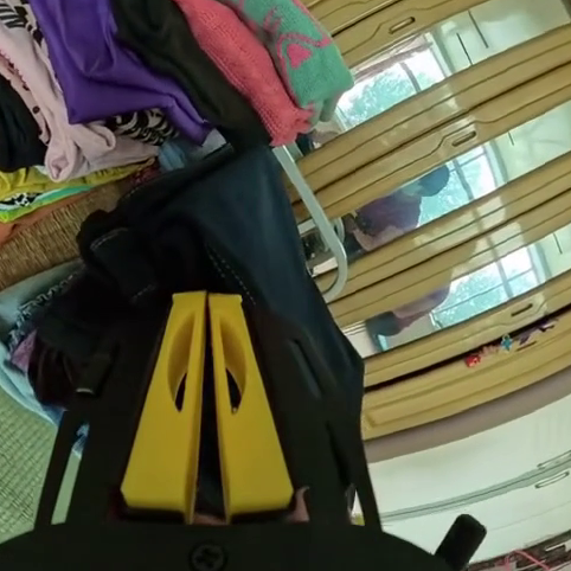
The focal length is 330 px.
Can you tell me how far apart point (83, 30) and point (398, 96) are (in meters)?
1.200

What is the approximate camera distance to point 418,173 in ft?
3.960

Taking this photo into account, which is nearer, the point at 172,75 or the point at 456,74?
the point at 172,75

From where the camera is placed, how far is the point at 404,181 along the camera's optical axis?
1.232 m

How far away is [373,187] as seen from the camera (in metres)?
1.273

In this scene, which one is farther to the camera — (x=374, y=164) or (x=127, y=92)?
(x=374, y=164)

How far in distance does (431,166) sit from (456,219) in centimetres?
23.3

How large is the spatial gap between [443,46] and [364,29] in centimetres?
29.5

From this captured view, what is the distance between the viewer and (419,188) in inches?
49.23

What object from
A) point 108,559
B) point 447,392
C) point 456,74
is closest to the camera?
point 108,559

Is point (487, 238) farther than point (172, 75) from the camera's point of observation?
Yes

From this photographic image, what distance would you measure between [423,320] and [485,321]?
0.913ft

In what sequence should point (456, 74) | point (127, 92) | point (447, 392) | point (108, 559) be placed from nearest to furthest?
point (108, 559), point (127, 92), point (456, 74), point (447, 392)

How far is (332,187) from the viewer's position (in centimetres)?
131.6

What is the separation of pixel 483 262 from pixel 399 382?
66.5 cm

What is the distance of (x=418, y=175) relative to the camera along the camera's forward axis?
1.211m

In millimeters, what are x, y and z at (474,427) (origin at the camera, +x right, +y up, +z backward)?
(1020, -695, -1546)

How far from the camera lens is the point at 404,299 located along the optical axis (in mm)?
1448

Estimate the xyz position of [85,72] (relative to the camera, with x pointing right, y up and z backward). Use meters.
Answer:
(-0.130, 0.155, -0.181)

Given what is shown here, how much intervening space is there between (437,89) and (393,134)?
0.241m

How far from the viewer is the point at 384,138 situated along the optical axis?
1.181m

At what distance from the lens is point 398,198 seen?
50.58 inches

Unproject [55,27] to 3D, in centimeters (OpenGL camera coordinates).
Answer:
(-15.2, 19.5, -16.3)
